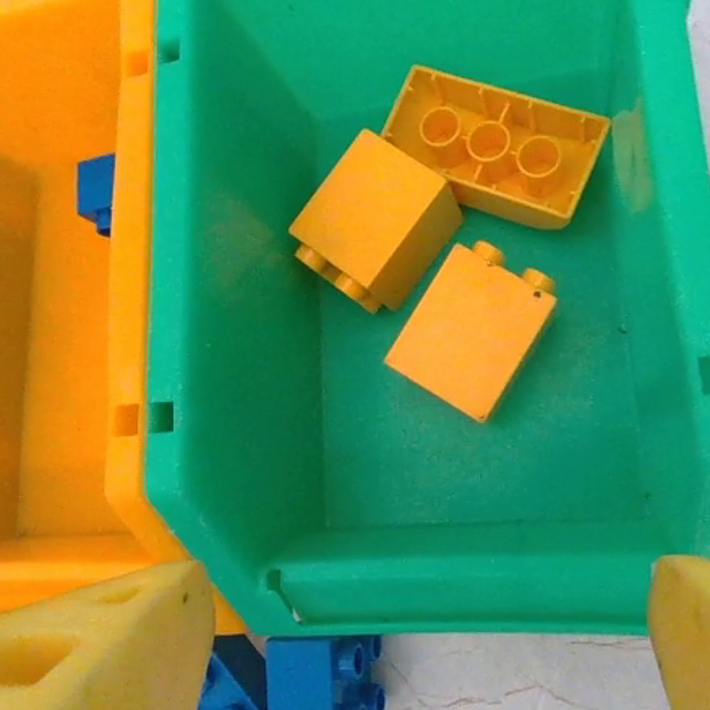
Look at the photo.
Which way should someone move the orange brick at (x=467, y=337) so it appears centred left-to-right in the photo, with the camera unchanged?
Left
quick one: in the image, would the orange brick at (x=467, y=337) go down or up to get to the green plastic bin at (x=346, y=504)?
Down
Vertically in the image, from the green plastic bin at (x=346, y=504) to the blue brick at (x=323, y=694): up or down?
Down
